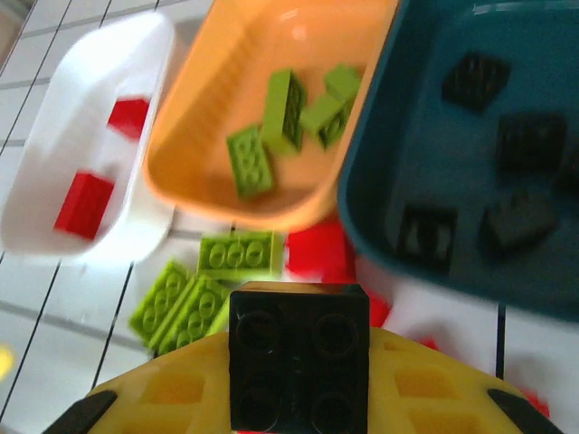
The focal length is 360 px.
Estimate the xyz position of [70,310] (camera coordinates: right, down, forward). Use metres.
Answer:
(-0.212, 0.087, 0.342)

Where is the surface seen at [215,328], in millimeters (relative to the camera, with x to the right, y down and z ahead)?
(-53, 78, 256)

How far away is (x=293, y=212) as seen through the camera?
211 millimetres

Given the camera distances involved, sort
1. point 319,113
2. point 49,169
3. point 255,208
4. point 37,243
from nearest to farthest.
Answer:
point 319,113, point 255,208, point 37,243, point 49,169

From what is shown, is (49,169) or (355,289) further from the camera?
(49,169)

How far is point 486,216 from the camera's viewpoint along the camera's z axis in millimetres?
206

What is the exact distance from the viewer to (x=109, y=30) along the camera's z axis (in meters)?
0.360

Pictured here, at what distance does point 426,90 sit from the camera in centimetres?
27.2

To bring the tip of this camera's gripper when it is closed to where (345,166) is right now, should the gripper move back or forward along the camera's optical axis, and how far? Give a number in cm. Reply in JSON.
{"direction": "forward", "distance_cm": 11.4}

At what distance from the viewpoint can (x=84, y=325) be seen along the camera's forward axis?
0.329 meters

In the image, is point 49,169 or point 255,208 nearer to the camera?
point 255,208

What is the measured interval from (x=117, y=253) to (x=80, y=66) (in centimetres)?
23.5

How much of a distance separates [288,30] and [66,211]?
27.7cm

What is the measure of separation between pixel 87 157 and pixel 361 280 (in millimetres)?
329

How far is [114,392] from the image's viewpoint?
0.063m

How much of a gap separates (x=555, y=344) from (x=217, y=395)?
0.699ft

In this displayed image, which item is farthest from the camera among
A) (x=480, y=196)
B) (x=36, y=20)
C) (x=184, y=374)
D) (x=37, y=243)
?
(x=36, y=20)

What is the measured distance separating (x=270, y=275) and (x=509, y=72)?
216mm

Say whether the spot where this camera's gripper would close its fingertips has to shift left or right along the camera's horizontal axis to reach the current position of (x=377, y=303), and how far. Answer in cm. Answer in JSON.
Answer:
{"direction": "right", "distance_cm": 5.0}

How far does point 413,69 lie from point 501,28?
76mm

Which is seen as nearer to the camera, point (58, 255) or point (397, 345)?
point (397, 345)

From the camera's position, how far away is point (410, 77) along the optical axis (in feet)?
0.846

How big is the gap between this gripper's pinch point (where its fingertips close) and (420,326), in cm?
15.8

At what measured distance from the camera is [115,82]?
41.1 centimetres

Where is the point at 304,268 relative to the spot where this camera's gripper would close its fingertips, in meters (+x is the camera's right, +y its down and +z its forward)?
(0.008, -0.003, 0.142)

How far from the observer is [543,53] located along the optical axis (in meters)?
0.249

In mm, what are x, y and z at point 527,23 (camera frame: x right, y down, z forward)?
(175, -145, 260)
